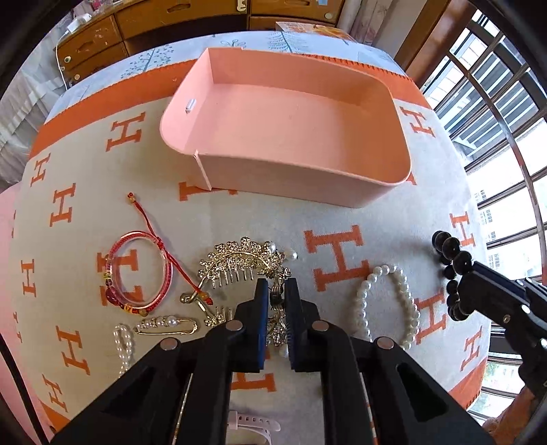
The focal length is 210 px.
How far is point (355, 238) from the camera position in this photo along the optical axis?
154mm

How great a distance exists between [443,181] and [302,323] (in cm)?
23.4

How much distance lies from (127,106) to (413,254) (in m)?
0.340

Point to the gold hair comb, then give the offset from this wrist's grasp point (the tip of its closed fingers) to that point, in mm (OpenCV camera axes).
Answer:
[236, 265], offset (-24, -13, 8)

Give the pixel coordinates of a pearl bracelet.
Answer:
[386, 304]

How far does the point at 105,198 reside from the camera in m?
0.144

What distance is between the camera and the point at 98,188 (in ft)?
0.475

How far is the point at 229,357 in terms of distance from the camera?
6.3cm

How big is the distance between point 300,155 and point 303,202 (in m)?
0.042

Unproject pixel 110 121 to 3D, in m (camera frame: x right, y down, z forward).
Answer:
(-0.186, -0.127, 0.163)

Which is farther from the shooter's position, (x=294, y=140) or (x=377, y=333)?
(x=294, y=140)

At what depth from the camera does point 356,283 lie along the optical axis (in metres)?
0.146

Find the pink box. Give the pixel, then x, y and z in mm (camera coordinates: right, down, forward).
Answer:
(291, 130), at (17, -90, 171)

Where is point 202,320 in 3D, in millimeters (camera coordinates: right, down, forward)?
(-48, 61, 131)

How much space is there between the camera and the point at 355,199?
0.472 ft

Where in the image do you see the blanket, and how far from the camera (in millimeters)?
(342, 212), 158 millimeters

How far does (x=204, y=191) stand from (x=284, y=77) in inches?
5.49

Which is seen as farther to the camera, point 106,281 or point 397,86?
point 397,86

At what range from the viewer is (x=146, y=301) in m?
0.129

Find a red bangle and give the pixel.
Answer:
[140,274]

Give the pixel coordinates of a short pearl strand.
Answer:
(123, 346)

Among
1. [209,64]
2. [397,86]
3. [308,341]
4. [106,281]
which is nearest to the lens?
[308,341]

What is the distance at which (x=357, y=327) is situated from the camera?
0.454ft
